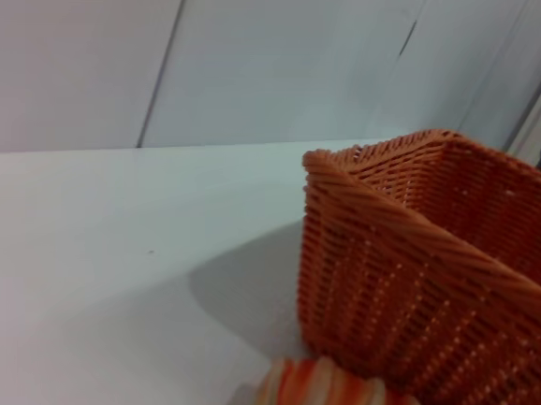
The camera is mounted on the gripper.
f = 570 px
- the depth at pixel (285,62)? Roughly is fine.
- ~59 centimetres
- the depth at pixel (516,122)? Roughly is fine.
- ~137 centimetres
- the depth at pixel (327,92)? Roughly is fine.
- ~69 centimetres
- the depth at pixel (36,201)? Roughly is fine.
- ~39 centimetres
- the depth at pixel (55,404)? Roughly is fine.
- ~26 centimetres
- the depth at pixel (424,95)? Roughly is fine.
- ~90 centimetres
